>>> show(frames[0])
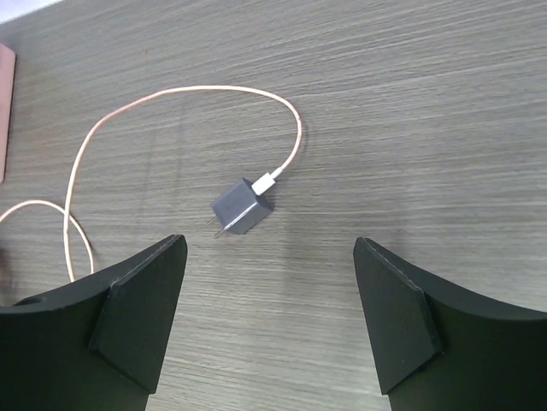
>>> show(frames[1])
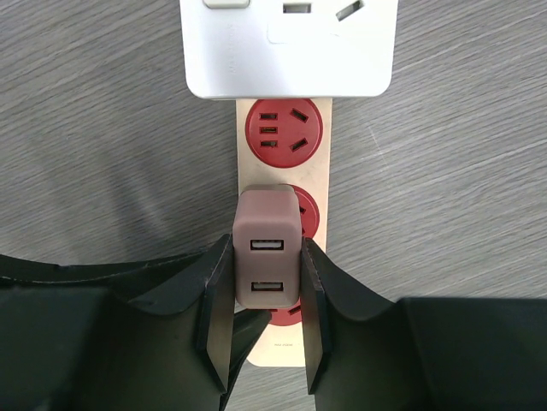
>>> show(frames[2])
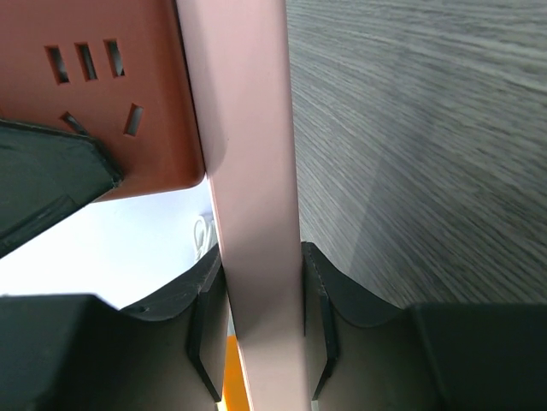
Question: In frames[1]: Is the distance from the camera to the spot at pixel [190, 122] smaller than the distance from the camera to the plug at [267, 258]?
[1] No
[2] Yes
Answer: [1] No

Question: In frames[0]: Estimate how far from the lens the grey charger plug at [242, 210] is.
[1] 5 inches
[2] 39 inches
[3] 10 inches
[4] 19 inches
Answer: [3] 10 inches

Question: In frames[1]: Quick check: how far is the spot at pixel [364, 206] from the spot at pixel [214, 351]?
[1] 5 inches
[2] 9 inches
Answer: [1] 5 inches

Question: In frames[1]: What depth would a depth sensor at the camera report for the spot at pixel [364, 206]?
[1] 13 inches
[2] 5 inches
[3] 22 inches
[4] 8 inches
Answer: [4] 8 inches

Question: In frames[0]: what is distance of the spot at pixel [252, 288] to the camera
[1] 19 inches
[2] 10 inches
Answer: [2] 10 inches

